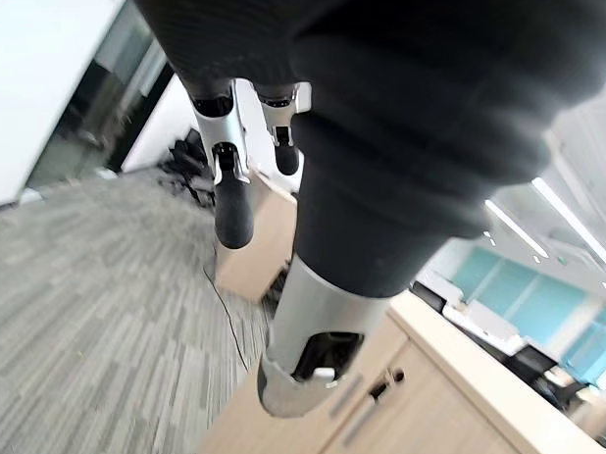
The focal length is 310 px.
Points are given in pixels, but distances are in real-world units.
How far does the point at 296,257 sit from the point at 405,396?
1.480 ft

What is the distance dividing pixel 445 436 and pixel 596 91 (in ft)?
1.413

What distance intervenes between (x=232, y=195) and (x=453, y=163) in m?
0.114

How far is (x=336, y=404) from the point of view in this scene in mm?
513

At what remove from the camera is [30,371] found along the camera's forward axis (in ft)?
2.903

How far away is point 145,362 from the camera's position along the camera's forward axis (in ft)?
3.796

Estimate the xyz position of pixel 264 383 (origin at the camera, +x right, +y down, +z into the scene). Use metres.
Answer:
(-0.011, 0.047, 0.089)

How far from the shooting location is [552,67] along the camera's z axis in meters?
0.040

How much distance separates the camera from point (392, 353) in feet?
1.576

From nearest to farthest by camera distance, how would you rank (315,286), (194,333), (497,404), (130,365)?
(315,286) → (497,404) → (130,365) → (194,333)

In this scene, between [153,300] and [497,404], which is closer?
[497,404]

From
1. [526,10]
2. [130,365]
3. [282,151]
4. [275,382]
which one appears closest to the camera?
[526,10]

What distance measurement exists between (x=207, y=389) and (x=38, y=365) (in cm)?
55.6

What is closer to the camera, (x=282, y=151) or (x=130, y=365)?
(x=282, y=151)

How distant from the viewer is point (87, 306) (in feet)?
4.107

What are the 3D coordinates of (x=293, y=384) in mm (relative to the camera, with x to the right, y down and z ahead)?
(-2, 42, 80)

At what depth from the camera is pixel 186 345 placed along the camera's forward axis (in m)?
1.362

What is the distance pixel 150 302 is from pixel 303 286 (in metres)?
1.658

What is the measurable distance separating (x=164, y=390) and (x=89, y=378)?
0.240 metres

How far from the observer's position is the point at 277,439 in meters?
0.590

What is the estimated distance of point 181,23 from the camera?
0.067m

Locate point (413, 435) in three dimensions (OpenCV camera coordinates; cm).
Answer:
(14.4, 27.2, 38.6)

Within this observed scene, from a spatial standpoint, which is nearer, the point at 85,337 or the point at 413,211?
the point at 413,211
